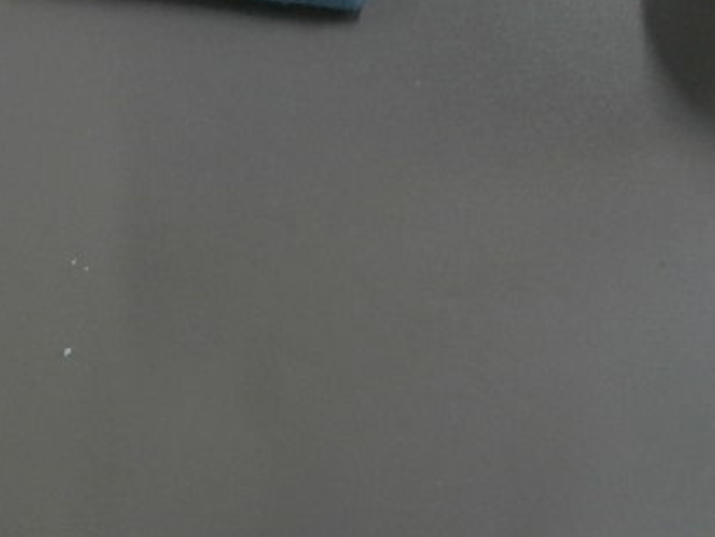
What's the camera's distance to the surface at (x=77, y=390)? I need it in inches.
11 in from the camera.
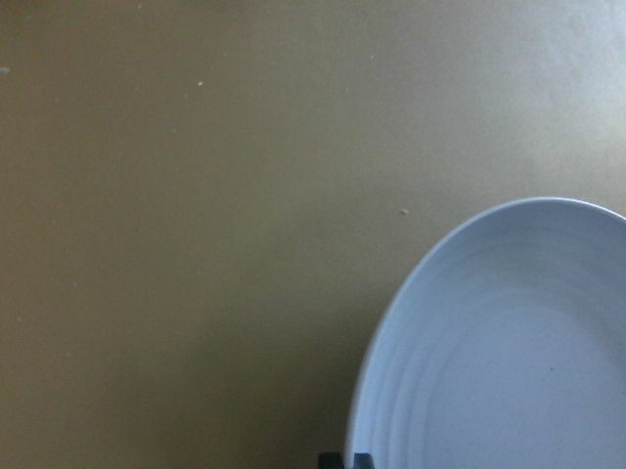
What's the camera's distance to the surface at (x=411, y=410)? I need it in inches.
7 in from the camera.
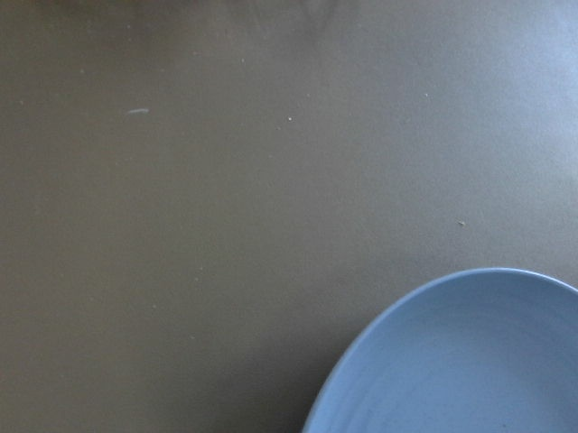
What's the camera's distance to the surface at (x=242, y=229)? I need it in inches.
8 in from the camera.
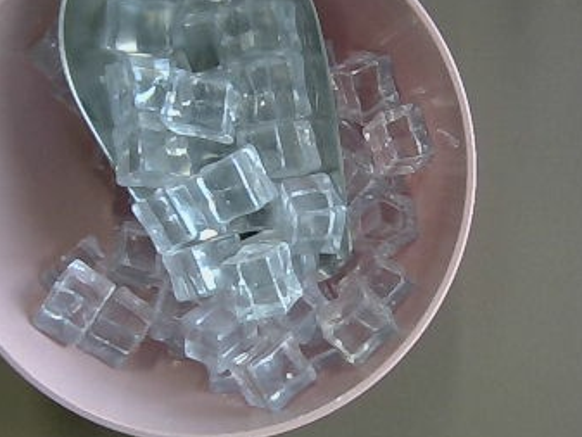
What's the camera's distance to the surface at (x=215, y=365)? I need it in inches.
12 in from the camera.
